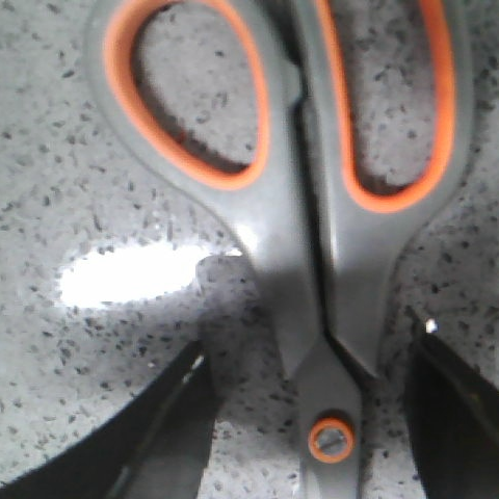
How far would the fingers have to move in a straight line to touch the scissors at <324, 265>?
26mm
